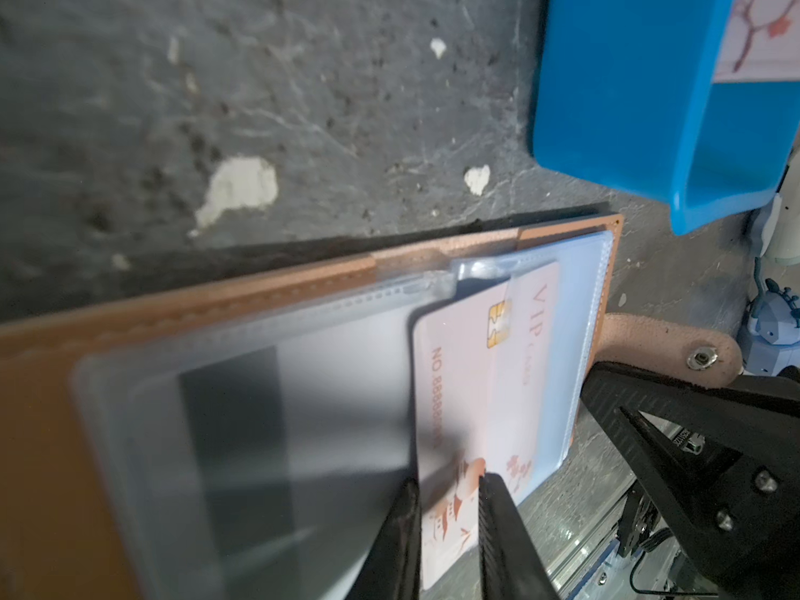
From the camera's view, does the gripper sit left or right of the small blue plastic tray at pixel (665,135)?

left

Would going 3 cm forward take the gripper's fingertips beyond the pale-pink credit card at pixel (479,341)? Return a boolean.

true

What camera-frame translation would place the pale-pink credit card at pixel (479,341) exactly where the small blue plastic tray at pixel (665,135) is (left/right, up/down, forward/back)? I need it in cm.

3.0 to the right / 3.7 up / 3.5 back

